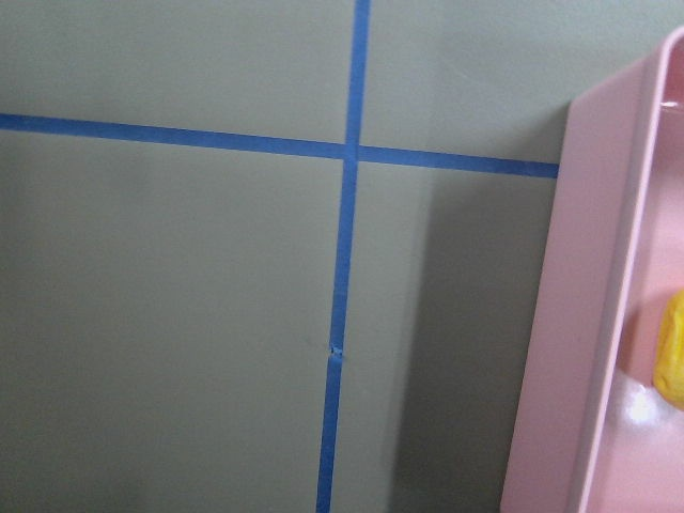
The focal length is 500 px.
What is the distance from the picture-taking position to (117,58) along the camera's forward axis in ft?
1.016

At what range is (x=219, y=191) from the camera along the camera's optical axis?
323 millimetres

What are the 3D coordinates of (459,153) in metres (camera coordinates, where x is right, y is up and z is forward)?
(0.077, 0.070, 0.328)

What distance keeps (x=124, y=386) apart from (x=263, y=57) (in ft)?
0.771

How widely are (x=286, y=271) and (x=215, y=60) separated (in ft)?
0.465

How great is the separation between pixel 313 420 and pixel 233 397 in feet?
0.188

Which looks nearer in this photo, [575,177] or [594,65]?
[575,177]

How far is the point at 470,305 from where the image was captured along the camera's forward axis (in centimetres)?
34.0

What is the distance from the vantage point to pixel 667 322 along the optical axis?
0.329 metres

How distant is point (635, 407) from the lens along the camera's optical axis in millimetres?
349

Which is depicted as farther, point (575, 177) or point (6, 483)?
point (6, 483)

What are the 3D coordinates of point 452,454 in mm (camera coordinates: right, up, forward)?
(78, -139, 353)

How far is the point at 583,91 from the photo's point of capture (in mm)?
327

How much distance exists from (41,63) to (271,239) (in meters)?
0.179

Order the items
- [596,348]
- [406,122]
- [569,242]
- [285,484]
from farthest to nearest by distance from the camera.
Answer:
1. [285,484]
2. [406,122]
3. [569,242]
4. [596,348]

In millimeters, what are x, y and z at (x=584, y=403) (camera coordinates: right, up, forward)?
(124, -74, 255)

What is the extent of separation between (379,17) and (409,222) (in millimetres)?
132

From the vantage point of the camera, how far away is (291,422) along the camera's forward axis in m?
0.344

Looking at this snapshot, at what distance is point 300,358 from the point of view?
339mm

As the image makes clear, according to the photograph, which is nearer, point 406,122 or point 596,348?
point 596,348

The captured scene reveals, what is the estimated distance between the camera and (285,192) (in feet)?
1.066

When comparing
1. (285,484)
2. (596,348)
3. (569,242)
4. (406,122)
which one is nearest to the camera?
(596,348)

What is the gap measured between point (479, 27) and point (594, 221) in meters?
0.146
